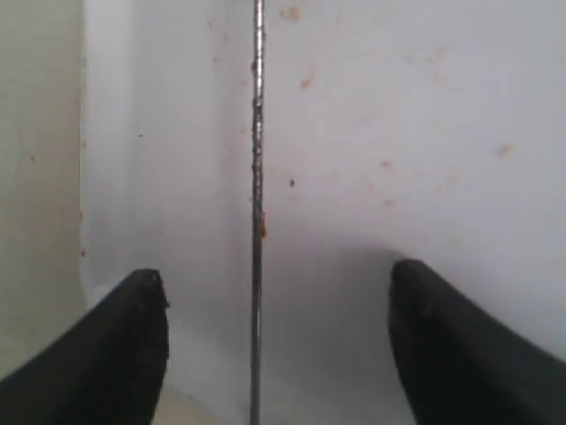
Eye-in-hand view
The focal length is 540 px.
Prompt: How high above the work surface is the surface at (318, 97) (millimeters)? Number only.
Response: 0

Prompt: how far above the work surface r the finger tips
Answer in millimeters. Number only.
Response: 32

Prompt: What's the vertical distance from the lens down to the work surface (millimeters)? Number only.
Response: 124

